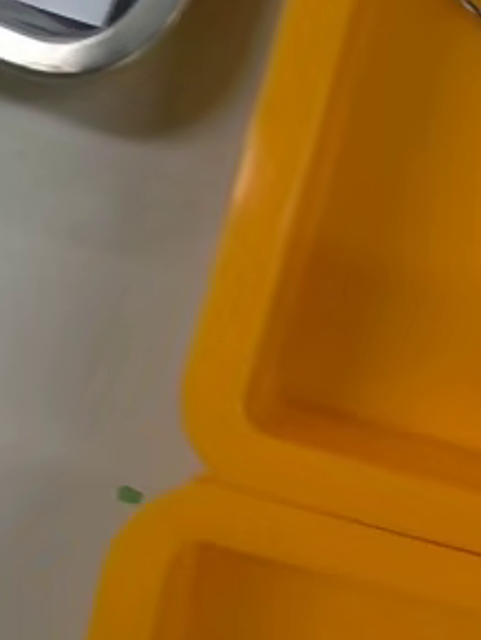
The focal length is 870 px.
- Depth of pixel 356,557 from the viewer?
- around 22 cm
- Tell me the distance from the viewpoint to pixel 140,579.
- around 22 cm
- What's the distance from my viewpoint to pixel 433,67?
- around 28 cm
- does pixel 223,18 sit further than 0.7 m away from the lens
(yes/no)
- no
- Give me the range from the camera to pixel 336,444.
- around 23 cm
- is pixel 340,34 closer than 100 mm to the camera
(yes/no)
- no
